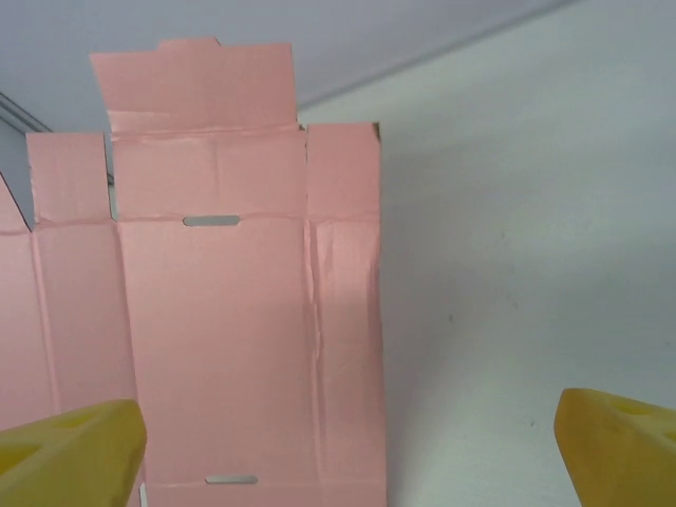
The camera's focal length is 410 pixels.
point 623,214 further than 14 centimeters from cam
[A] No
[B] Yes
[B] Yes
